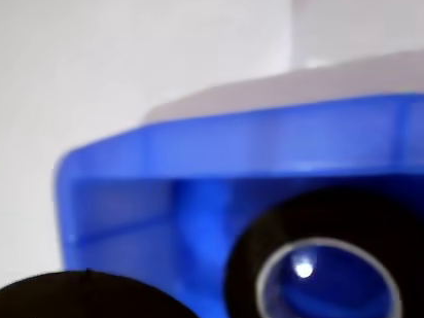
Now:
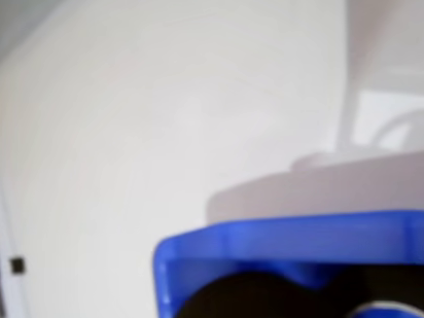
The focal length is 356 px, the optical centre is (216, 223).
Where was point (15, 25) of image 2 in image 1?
out of view
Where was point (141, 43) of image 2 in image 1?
out of view
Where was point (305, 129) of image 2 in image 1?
[246, 36]
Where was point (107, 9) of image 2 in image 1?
out of view
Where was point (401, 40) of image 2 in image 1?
out of view
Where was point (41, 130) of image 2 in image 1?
out of view
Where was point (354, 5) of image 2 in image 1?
out of view
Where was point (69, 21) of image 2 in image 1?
out of view
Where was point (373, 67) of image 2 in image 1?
out of view
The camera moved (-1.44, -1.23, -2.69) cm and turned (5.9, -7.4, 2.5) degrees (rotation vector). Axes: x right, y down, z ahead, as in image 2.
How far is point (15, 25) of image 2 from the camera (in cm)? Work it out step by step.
In image 1: out of view, so can't triangulate
Depth by eye ~ 28.1 cm
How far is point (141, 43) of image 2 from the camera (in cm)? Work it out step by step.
In image 1: out of view, so can't triangulate
Depth by eye ~ 20.6 cm
